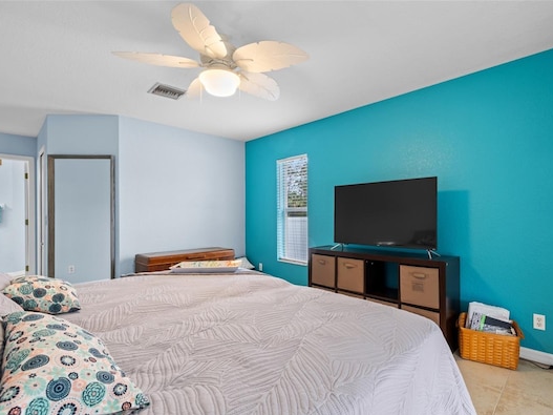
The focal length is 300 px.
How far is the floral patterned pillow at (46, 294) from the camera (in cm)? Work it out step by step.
Edges: (2, 289), (79, 301)
Physical size ~ 39.0 cm
Size in pixels = sqrt((79 - 2)**2 + (301 - 289)**2) = 78 px
Distance from the camera = focal length * physical size / size in pixels = 300 * 39.0 / 78 = 150.0 cm
